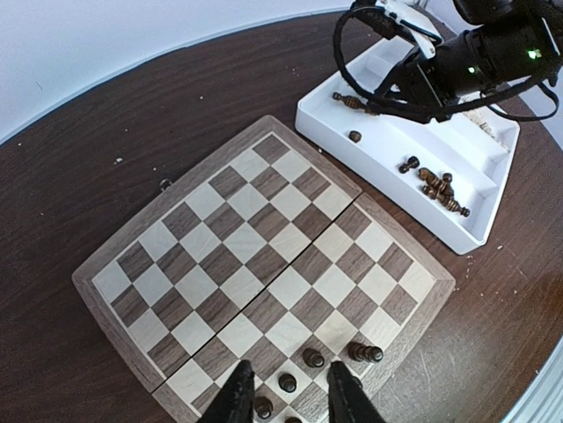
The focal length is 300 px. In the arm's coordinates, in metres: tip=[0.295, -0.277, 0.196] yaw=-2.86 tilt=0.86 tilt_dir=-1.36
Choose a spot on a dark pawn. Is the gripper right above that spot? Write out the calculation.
Dark pawn: at (288, 383)
Spot straight below the gripper: (276, 358)
Offset right in the picture ~ 0.009 m
Offset up in the picture ~ -0.021 m
Picture right, in the arm's axes = (cos(yaw), sin(yaw)) = (cos(-2.86), sin(-2.86)) = (-0.961, -0.278)
Picture up, in the arm's axes = (-sin(yaw), cos(yaw)) = (0.278, -0.961)
Move = offset right * picture right + offset up * picture up = 0.009 * (-0.961, -0.278) + (-0.021) * (0.278, -0.961) = (-0.014, 0.018) m
Goal = tip + move = (0.295, -0.277) + (-0.014, 0.018) = (0.281, -0.259) m
Length of the move = sqrt((-0.014)**2 + 0.018**2) = 0.023 m
Lined up (within 0.02 m)? 0.023 >= 0.02, so no
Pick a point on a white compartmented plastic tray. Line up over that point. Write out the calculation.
White compartmented plastic tray: at (454, 145)
Spot straight below the gripper: (276, 358)
Offset right in the picture ~ 0.250 m
Offset up in the picture ~ 0.267 m
Picture right, in the arm's axes = (cos(yaw), sin(yaw)) = (cos(-2.86), sin(-2.86)) = (-0.961, -0.278)
Picture up, in the arm's axes = (-sin(yaw), cos(yaw)) = (0.278, -0.961)
Move = offset right * picture right + offset up * picture up = 0.250 * (-0.961, -0.278) + 0.267 * (0.278, -0.961) = (-0.166, -0.326) m
Goal = tip + move = (0.295, -0.277) + (-0.166, -0.326) = (0.129, -0.603) m
Length of the move = sqrt((-0.166)**2 + (-0.326)**2) = 0.366 m
Lined up before the move (within 0.02 m)? 0.366 >= 0.02, so no
